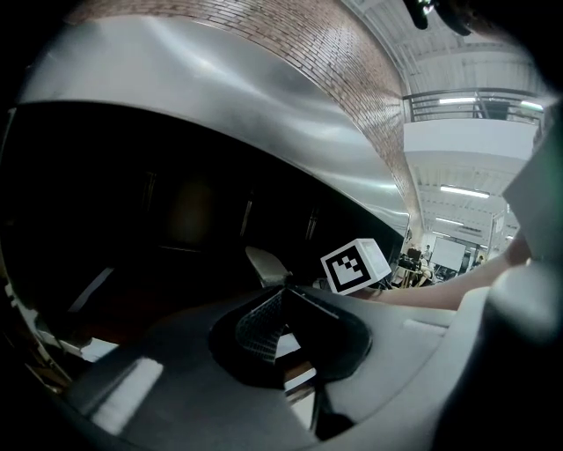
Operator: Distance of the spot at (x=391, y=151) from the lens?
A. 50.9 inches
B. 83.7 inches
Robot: A. 50.9 inches
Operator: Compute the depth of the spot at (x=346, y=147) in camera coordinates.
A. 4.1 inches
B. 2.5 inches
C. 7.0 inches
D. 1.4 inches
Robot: A. 4.1 inches
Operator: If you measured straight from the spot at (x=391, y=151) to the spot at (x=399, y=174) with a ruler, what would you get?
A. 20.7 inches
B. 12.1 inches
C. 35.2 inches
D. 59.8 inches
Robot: A. 20.7 inches
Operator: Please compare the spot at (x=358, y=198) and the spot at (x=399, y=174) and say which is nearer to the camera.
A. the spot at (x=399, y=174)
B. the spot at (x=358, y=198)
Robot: B. the spot at (x=358, y=198)
